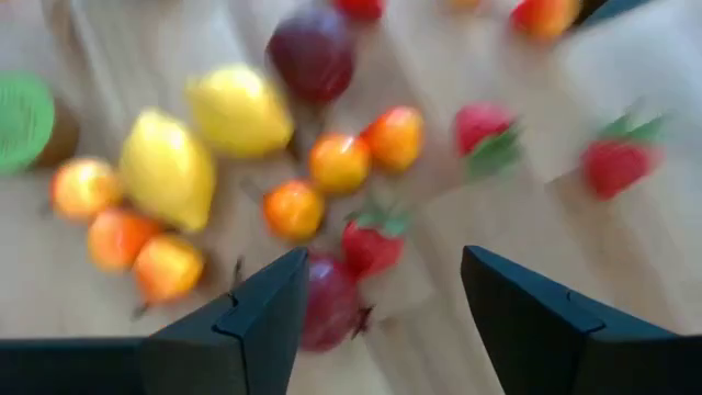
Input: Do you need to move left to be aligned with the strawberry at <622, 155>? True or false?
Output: false
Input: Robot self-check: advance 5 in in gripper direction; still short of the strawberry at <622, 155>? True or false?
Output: false
